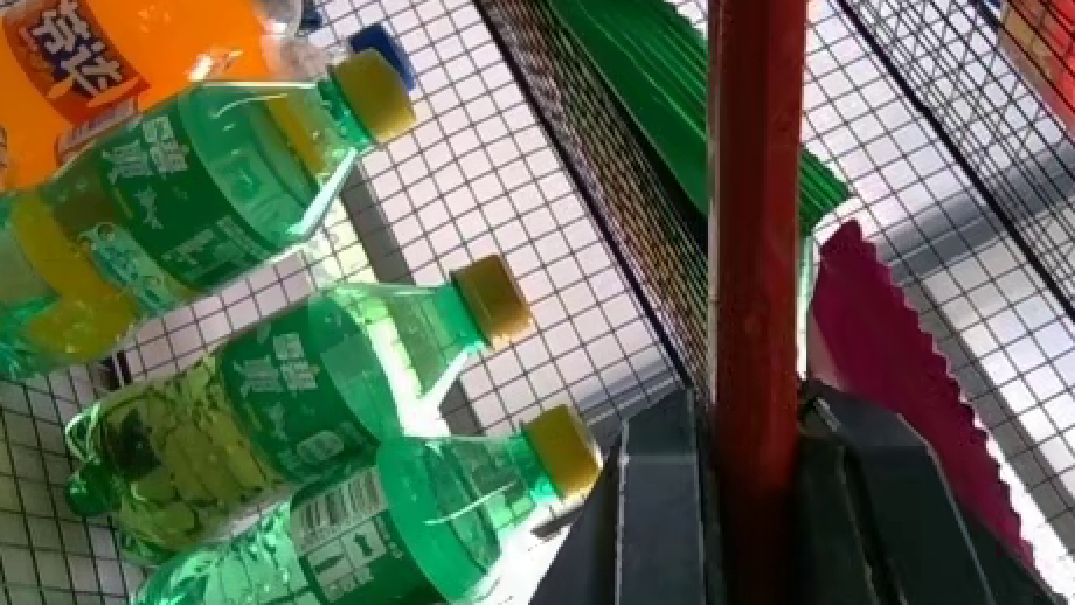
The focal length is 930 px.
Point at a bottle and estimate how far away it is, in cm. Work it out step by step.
Location: (204, 188)
Edges: (125, 125), (214, 289)
Size in the image = √((214 - 125)² + (289 - 125)²) = 187 px
Real size ≈ 5.7 cm
Depth = focal length × real size / size in the image = 930 × 5.7 / 187 = 28.3 cm
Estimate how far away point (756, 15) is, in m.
0.07
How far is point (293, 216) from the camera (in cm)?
30.3
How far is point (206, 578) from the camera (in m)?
0.28
